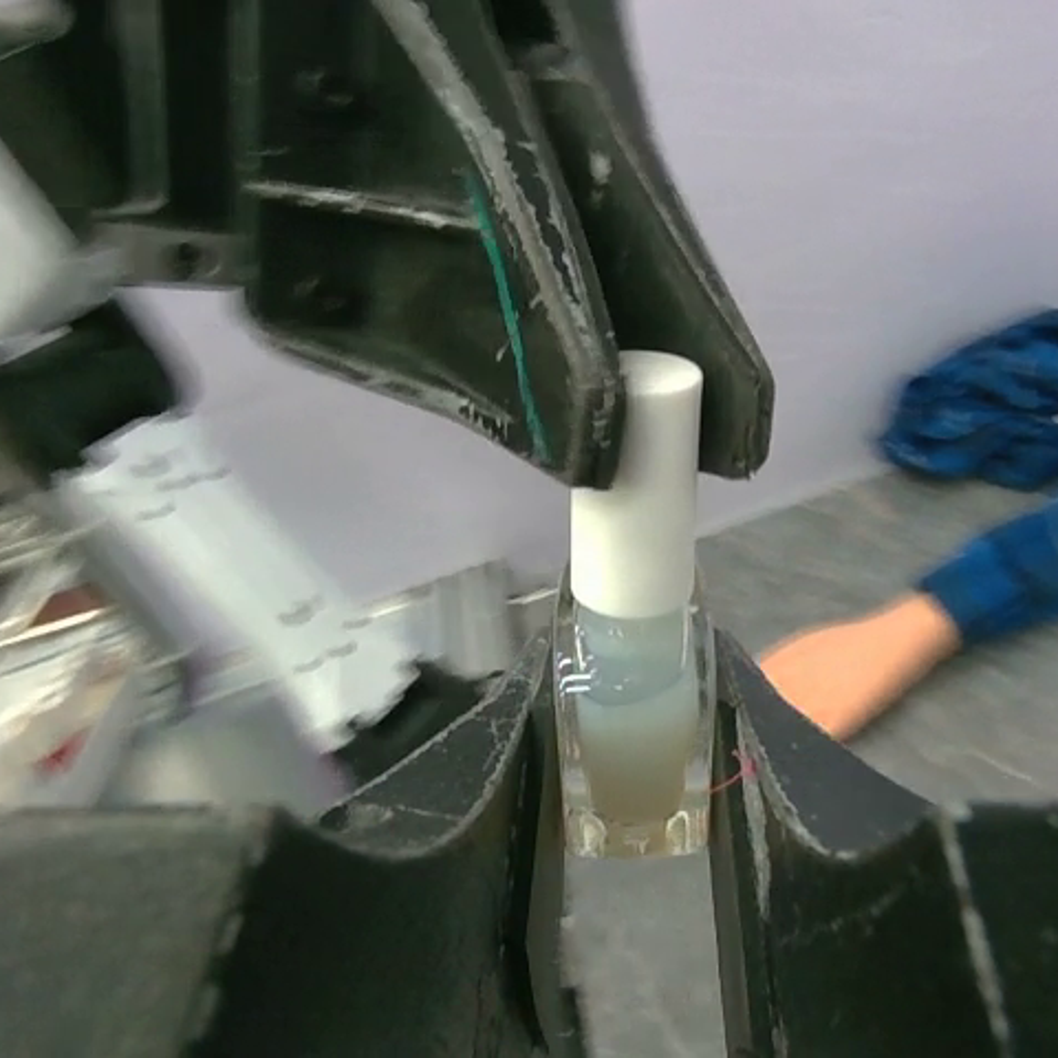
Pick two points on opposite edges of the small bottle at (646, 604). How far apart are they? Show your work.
Real size ≈ 2.0 cm
Opposite edges: (556, 608), (699, 602)
Size in pixels = √((699 - 556)² + (608 - 602)²) = 143 px
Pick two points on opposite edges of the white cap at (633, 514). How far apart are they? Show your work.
Real size ≈ 3.4 cm
Opposite edges: (629, 618), (641, 352)
Size in pixels = √((641 - 629)² + (618 - 352)²) = 266 px
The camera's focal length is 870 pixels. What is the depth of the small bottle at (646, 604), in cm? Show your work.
Distance from the camera = focal length × real size / size in pixels = 870 × 2.0 / 143 = 12.2 cm
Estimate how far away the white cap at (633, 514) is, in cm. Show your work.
Distance from the camera = focal length × real size / size in pixels = 870 × 3.4 / 266 = 11.1 cm
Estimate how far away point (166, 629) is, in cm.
76.2
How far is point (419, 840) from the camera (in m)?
0.073
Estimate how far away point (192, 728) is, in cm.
73.9
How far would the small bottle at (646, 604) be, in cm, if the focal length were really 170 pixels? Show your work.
Distance from the camera = focal length × real size / size in pixels = 170 × 2.0 / 143 = 2.4 cm
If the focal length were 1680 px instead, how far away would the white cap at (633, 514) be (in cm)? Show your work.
Distance from the camera = focal length × real size / size in pixels = 1680 × 3.4 / 266 = 21.5 cm
